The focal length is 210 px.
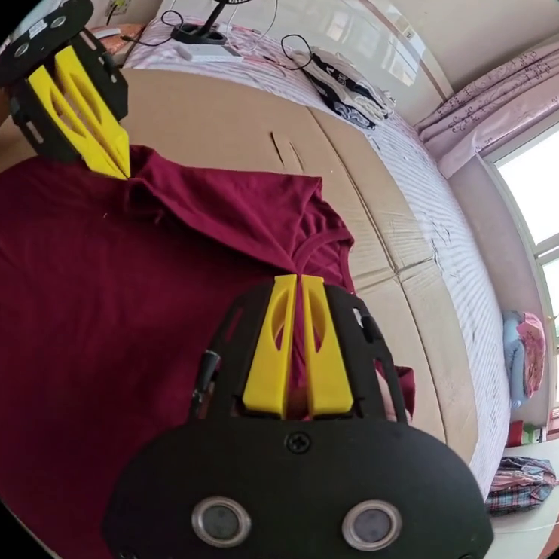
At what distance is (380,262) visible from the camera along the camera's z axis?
0.39m

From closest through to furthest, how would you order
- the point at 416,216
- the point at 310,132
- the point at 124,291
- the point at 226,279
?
the point at 124,291, the point at 226,279, the point at 310,132, the point at 416,216

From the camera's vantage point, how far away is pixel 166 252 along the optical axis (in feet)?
0.66

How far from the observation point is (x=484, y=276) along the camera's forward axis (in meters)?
1.16

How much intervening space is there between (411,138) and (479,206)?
37.89 inches

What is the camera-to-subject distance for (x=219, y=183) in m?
0.25

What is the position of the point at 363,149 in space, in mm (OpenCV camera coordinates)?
(272, -433, 592)

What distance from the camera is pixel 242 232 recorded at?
0.794 feet

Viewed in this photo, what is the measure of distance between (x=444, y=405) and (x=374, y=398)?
54.2 cm

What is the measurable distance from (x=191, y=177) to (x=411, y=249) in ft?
1.74

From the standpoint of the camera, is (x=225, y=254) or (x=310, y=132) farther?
(x=310, y=132)

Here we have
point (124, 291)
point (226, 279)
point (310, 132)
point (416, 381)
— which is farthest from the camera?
point (310, 132)

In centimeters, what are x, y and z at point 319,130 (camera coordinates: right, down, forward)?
(10.3, -40.6, 48.9)

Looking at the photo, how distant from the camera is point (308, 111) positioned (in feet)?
1.69

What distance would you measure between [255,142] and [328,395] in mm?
405

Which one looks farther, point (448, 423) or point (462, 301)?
point (462, 301)

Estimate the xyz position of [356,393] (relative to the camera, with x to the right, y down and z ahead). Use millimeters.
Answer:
(24, 37, 59)

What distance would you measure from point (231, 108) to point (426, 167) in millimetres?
1502

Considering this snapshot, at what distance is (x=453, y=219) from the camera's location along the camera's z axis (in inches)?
43.14

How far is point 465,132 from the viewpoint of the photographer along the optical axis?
3.845ft

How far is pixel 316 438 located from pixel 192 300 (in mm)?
181

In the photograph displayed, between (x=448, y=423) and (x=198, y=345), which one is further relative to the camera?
(x=448, y=423)

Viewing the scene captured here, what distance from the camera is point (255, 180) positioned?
0.28 meters
